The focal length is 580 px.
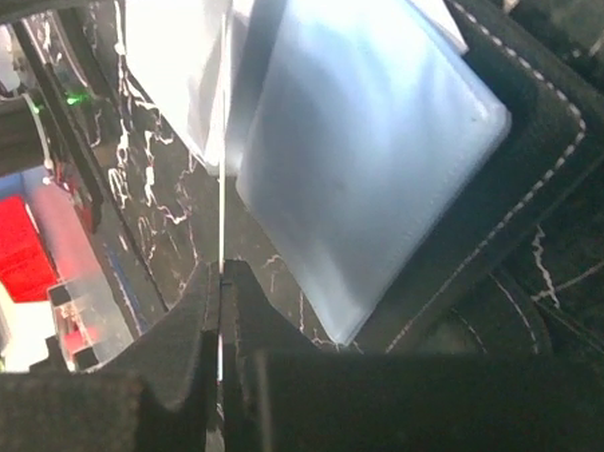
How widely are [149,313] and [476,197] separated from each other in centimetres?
36.1

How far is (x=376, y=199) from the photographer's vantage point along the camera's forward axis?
0.13m

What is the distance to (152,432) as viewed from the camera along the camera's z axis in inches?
1.52

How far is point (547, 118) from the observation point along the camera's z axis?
0.09 m

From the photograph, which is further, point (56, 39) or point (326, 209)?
point (56, 39)

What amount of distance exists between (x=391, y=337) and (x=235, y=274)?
4.9cm

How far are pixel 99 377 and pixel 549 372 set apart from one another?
1.02 inches

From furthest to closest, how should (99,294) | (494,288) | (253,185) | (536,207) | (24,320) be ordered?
(24,320) → (99,294) → (253,185) → (494,288) → (536,207)

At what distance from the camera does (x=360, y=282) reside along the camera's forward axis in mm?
144

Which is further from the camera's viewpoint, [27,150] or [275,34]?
[27,150]

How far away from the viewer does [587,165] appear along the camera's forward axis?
91mm

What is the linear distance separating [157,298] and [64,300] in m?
0.55

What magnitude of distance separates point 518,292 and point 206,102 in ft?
0.33

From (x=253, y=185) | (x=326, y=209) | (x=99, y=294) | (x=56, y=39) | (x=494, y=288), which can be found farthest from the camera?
(x=99, y=294)

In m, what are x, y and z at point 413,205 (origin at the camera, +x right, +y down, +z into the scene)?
(0.021, -0.004, 0.117)

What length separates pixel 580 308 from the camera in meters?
0.11

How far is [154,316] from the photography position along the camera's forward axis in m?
0.42

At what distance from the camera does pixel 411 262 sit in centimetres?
13.1

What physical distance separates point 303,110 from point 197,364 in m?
0.08

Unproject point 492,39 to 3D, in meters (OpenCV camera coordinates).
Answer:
(0.029, -0.029, 0.093)

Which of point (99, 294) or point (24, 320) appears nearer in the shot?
point (99, 294)

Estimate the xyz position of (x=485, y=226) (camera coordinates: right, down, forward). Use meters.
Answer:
(0.033, 0.000, 0.111)

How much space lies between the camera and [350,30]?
0.12 meters
